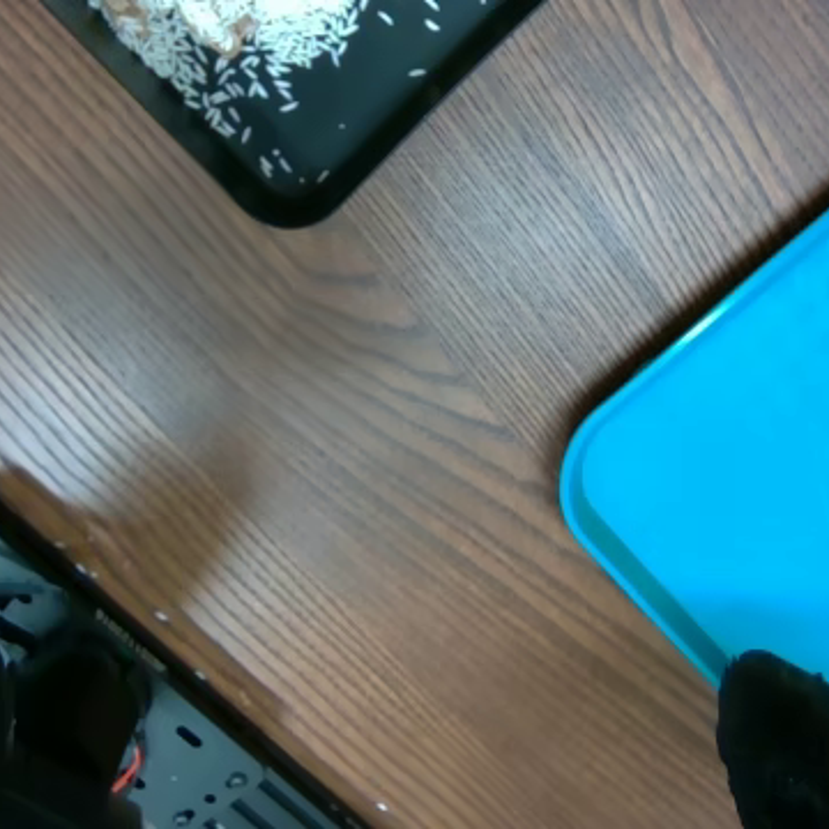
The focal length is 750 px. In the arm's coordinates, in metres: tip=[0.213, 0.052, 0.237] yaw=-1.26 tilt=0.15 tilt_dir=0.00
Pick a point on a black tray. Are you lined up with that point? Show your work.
Black tray: pixel (362, 102)
Where the gripper would land: (344, 316)
Error right in the image ≈ 0.008 m
Error up in the image ≈ 0.089 m
Image right, in the arm's axes = (cos(yaw), sin(yaw)) = (cos(-1.26), sin(-1.26)) = (0.306, -0.952)
Image up, in the arm's axes = (-sin(yaw), cos(yaw)) = (0.952, 0.306)
Move = error right × image right + error up × image up = 0.008 × (0.306, -0.952) + 0.089 × (0.952, 0.306) = (0.087, 0.020) m
New position = tip + move = (0.213, 0.052) + (0.087, 0.020) = (0.300, 0.072) m
Length of the move = √(0.087² + 0.020²) = 0.089 m
Lined up (within 0.02 m)? 0.089 ≥ 0.02, so no
